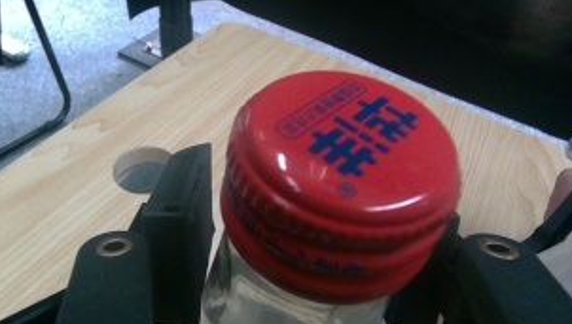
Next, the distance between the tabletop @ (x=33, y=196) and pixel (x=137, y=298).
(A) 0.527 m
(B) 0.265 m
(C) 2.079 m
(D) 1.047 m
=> B
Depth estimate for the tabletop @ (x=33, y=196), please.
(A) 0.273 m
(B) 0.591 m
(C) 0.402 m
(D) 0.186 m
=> A
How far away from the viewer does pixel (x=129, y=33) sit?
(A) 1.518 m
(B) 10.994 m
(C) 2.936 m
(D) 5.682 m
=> A
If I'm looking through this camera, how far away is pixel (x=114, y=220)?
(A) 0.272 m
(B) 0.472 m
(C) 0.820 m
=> A
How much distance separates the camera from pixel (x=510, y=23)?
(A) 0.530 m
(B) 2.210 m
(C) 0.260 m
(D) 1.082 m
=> D
